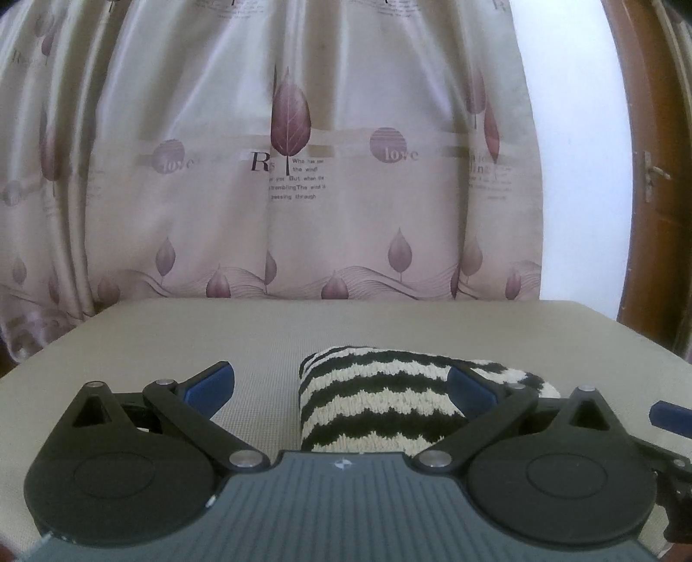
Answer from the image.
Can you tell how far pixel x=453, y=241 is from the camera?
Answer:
Pixel x=453, y=241 sits about 663 mm away.
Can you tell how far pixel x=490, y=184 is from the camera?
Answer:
Pixel x=490, y=184 sits about 591 mm away.
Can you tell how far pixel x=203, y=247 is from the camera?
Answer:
Pixel x=203, y=247 sits about 613 mm away.
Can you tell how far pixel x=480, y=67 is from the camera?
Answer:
Pixel x=480, y=67 sits about 507 mm away.
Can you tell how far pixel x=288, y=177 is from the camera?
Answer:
Pixel x=288, y=177 sits about 549 mm away.
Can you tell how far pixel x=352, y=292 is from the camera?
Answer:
Pixel x=352, y=292 sits about 674 mm away.
